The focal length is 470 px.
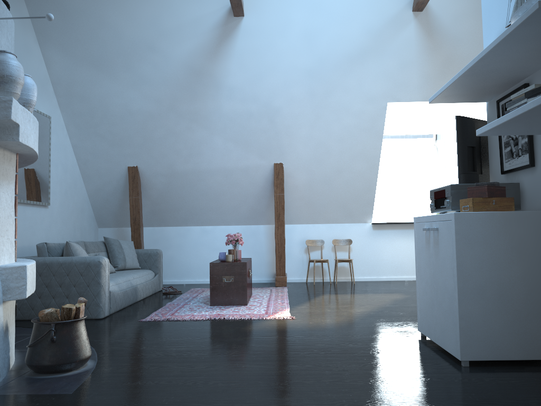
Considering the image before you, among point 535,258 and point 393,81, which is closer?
point 535,258

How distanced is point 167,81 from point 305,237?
3311mm

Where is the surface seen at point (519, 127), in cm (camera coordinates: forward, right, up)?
(263, 140, 43)

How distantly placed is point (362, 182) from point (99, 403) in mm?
5621

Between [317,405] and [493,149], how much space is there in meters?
2.50

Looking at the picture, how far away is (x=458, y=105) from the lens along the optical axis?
6693 millimetres

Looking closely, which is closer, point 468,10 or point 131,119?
point 468,10

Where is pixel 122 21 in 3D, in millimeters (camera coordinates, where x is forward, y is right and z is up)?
(5834, -1845, 2260)

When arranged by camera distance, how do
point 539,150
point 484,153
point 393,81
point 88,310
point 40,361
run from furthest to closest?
point 393,81, point 88,310, point 484,153, point 539,150, point 40,361

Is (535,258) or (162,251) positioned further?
(162,251)

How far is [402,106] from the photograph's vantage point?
669 centimetres

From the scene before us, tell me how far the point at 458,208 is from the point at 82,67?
514 cm

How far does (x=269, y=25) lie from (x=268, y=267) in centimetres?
380

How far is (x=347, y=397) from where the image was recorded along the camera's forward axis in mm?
2317

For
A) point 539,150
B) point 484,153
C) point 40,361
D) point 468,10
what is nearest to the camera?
point 40,361

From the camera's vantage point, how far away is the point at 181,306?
533 centimetres

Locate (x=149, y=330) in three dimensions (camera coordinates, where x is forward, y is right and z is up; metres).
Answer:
(4.02, -1.04, -1.09)

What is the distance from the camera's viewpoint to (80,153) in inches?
275

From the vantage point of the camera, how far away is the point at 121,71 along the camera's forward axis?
245 inches

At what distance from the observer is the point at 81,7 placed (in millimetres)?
5738

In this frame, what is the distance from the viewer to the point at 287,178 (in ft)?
23.8

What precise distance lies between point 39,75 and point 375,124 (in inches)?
179

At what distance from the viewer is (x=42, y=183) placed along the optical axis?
596 centimetres
